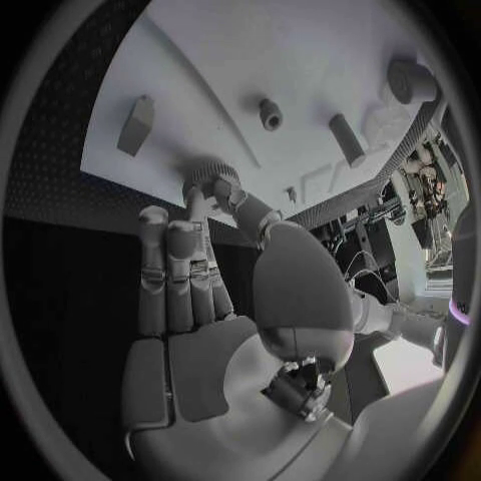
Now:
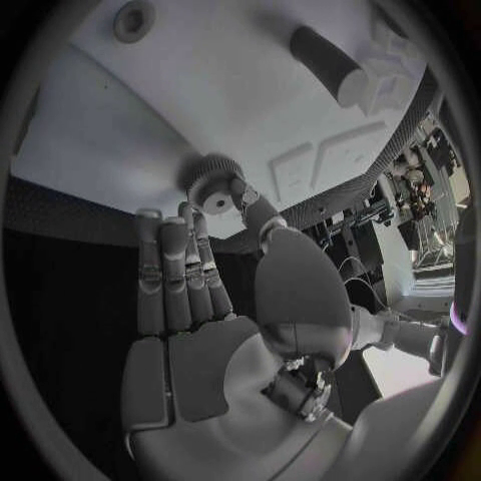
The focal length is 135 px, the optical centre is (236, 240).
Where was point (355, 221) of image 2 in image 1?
[368, 219]
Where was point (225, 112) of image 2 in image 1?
[286, 153]
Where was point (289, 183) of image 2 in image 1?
[313, 190]
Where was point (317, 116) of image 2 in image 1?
[337, 149]
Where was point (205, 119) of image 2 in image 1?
[274, 157]
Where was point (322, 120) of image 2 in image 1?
[340, 150]
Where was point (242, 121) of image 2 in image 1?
[293, 157]
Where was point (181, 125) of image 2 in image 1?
[260, 159]
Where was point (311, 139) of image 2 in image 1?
[331, 161]
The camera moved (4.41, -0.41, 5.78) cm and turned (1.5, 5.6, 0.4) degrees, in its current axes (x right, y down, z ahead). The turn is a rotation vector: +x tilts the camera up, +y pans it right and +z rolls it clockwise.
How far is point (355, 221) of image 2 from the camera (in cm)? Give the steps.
Same point in image 1: (368, 219)
Lens distortion: too large to triangulate
Depth by eye ≈ 83.6 cm
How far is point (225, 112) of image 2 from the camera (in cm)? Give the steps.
Same point in image 1: (286, 153)
Lens distortion: too large to triangulate
Depth by eye ≈ 6.9 cm
